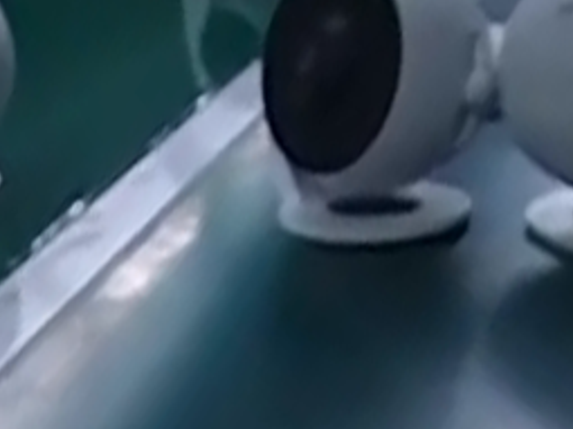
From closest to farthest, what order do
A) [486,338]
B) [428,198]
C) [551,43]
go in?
[486,338] → [551,43] → [428,198]

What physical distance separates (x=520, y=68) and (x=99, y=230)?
0.211 meters

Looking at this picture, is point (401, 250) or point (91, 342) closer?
point (91, 342)

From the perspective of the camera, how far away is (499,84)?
2.621 ft

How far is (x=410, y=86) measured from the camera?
78.3 cm

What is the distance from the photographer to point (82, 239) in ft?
2.747

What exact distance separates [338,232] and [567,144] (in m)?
0.121

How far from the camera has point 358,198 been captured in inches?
32.54

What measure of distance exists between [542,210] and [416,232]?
0.062 meters

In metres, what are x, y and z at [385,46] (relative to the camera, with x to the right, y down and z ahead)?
(0.044, -0.075, 0.785)

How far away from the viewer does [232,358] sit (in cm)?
71.2

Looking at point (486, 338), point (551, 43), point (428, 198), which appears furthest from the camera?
point (428, 198)

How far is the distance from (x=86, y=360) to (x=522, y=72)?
0.794 feet

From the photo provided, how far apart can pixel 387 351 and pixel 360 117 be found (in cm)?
11.1

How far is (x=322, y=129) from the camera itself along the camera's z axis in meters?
0.806

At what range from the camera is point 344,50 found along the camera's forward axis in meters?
0.799

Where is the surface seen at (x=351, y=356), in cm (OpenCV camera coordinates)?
(2.7, 5.9, 73.9)

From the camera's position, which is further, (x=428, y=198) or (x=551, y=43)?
(x=428, y=198)

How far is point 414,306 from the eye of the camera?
2.621 ft

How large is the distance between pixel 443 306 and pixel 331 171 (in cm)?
8.0

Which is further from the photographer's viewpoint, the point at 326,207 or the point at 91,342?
the point at 326,207

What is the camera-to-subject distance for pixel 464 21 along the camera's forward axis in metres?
0.804

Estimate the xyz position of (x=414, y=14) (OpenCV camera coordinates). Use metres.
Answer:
(0.057, -0.089, 0.786)
